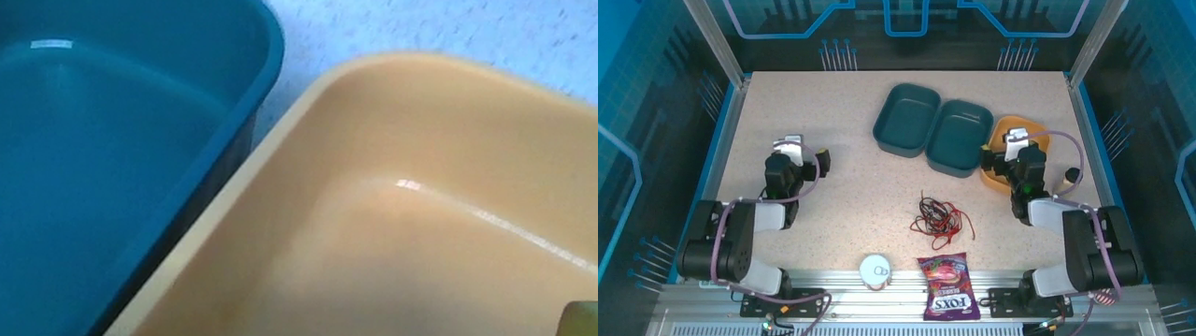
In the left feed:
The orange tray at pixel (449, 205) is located 160mm from the end effector's fingertips.
